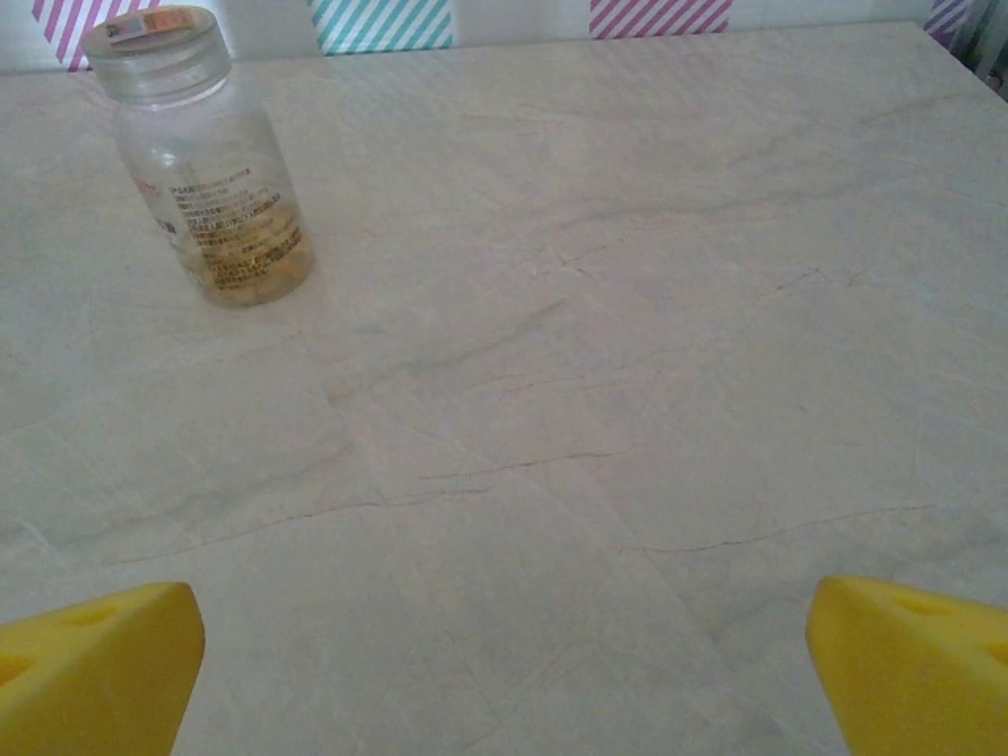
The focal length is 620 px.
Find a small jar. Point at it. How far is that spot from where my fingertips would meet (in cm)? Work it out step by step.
Where the fingertips would meet: pixel (506, 613), depth: about 9.3 cm
Small jar: pixel (197, 145), depth: about 20.0 cm
Ahead = object depth - fingertip depth = 20.0 - 9.3 = 10.7 cm
Right of the fingertips: about -9.9 cm
Down from the fingertips: about -11.2 cm
Distance = sqrt(ahead^2 + right^2 + down^2) = sqrt(10.7^2 + (-9.9)^2 + (-11.2)^2) = 18.4 cm
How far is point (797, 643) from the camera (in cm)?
15.4
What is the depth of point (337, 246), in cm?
26.8
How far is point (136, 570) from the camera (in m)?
0.175
